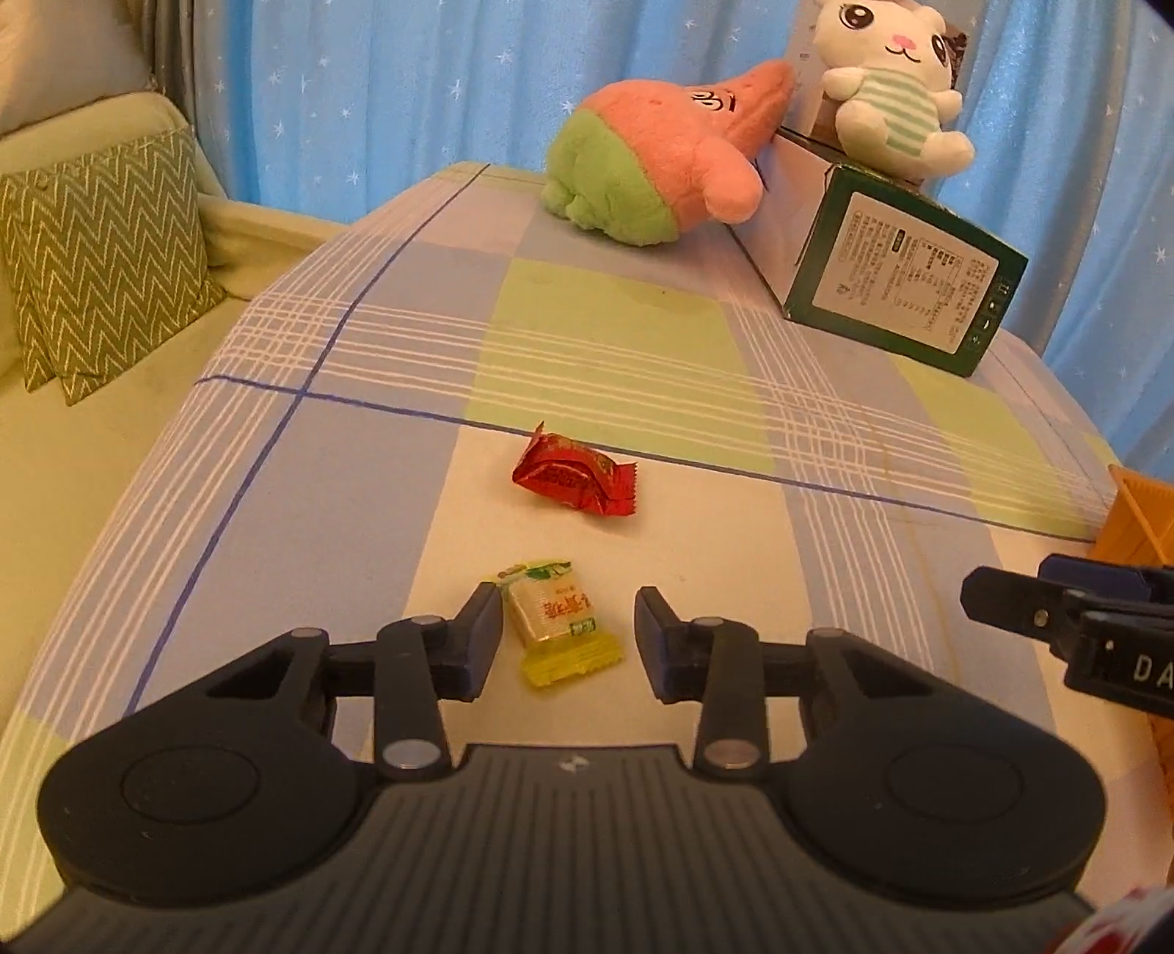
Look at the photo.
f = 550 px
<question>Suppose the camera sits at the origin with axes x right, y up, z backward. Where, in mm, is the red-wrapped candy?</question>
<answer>[-5, -2, -201]</answer>
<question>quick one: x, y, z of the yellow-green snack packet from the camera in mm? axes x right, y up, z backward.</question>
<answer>[-6, -45, -164]</answer>
